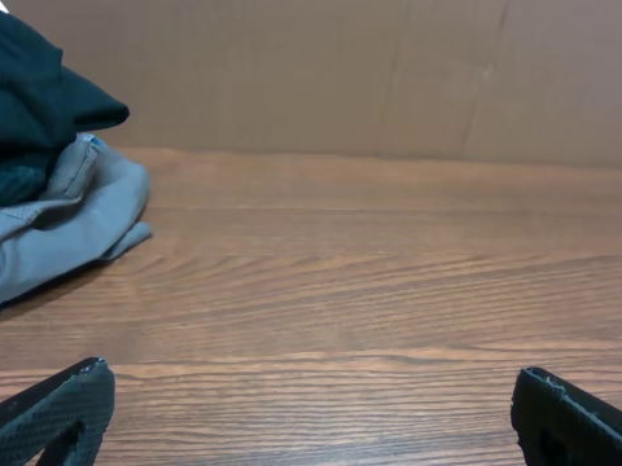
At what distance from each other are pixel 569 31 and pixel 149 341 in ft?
2.21

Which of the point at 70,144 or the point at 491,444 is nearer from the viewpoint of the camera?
the point at 491,444

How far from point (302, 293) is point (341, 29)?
0.36 m

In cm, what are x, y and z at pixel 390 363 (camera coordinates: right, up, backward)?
(6.0, -9.8, -31.6)

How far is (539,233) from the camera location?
1.660ft

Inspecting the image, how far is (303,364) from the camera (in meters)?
0.31

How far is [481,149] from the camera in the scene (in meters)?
0.68

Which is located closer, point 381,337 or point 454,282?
point 381,337

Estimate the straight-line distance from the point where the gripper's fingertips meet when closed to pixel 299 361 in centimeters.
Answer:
22.0

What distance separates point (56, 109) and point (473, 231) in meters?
0.43

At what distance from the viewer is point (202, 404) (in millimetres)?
271

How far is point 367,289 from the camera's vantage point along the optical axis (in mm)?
384

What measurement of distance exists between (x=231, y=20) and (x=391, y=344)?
1.393ft

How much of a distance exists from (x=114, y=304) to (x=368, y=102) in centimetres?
43.3

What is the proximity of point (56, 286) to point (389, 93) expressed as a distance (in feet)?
1.56

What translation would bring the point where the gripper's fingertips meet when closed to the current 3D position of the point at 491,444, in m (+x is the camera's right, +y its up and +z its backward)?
(0.116, -0.103, -0.172)

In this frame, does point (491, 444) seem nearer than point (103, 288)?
Yes

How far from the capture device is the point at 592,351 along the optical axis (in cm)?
34.8

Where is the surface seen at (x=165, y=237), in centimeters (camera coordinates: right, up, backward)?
(-14.3, -0.5, -41.5)

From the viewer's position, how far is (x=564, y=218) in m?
0.55

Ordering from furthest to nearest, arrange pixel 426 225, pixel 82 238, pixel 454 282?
pixel 426 225
pixel 454 282
pixel 82 238

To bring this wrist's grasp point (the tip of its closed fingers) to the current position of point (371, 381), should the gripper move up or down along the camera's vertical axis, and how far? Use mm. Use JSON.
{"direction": "down", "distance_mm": 72}

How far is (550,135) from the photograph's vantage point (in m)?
0.68

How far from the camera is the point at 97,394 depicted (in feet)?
0.30

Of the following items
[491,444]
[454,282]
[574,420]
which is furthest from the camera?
[454,282]

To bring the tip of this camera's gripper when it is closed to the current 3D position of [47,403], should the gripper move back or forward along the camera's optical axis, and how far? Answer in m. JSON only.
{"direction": "back", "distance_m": 0.022}

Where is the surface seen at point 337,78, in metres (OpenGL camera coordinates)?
(0.036, 0.211, -0.574)
